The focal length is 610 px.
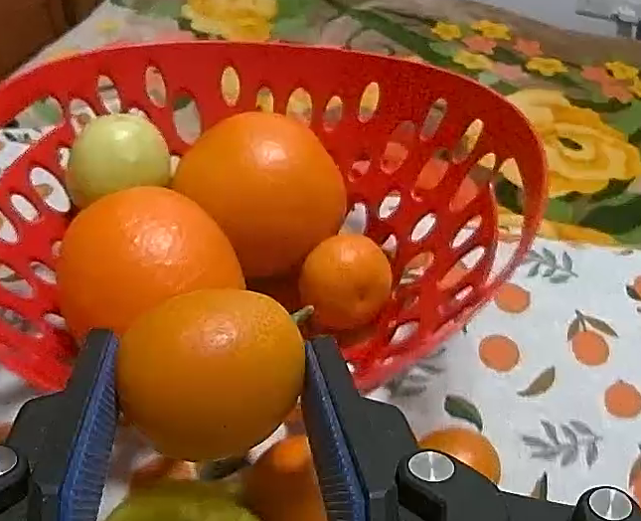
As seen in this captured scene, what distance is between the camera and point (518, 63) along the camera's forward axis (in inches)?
42.58

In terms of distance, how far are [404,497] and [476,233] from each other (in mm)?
171

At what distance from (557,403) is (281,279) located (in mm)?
145

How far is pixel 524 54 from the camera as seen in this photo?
1.107 m

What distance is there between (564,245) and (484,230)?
4.63 inches

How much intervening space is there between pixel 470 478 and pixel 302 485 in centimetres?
11.7

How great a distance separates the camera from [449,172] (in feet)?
0.899

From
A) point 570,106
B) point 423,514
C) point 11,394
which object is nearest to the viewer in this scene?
point 423,514

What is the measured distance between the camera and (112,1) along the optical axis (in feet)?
3.880

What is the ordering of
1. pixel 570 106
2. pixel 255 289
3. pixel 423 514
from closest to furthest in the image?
pixel 423 514, pixel 255 289, pixel 570 106

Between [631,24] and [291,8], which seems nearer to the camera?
[291,8]

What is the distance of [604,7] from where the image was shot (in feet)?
5.939

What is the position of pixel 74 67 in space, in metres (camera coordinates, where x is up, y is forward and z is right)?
(0.099, 0.285, -0.125)

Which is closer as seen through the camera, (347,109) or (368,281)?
(368,281)

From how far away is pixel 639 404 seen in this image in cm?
25.4

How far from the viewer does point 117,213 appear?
22.2 cm

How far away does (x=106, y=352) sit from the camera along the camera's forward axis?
0.110m

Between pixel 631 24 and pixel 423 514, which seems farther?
pixel 631 24

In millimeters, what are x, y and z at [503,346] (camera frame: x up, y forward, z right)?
(-42, 282, 88)

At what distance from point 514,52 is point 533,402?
3.299ft

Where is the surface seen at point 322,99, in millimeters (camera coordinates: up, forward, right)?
(86, 323, 2)

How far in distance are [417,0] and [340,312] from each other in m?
1.153

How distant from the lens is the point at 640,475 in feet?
0.749
